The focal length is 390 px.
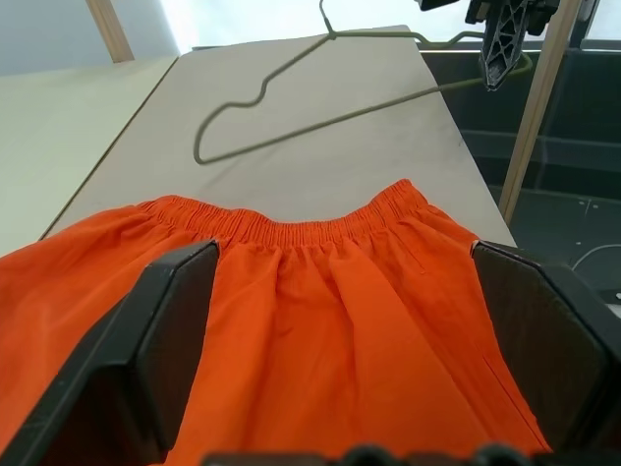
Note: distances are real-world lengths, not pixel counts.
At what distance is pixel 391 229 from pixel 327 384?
116 millimetres

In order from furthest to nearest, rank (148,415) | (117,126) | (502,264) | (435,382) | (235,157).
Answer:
(117,126) → (235,157) → (435,382) → (502,264) → (148,415)

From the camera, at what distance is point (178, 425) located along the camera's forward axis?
73 mm

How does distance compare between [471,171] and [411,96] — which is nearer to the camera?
[471,171]

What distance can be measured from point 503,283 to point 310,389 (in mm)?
124

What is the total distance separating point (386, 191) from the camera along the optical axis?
0.287 m

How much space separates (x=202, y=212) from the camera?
0.293 meters

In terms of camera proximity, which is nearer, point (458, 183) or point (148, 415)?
point (148, 415)

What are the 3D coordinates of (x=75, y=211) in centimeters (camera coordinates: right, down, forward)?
(-21.7, -2.0, 35.8)

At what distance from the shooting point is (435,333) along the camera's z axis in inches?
7.86

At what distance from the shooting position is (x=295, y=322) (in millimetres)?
219

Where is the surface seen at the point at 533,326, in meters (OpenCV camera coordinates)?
(0.044, 0.019, 0.078)

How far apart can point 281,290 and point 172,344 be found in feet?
0.550

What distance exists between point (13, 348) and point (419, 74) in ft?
1.546

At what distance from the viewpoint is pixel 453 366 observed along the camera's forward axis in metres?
0.186

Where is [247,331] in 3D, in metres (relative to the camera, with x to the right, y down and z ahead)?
(-0.034, 0.053, 0.209)

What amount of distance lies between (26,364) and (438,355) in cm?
21.2

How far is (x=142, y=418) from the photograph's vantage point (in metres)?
0.064

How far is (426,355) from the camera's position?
0.585 ft

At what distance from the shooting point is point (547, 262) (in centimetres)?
8.0

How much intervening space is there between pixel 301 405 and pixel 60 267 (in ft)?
0.607

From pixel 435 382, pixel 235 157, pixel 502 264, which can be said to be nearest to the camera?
pixel 502 264
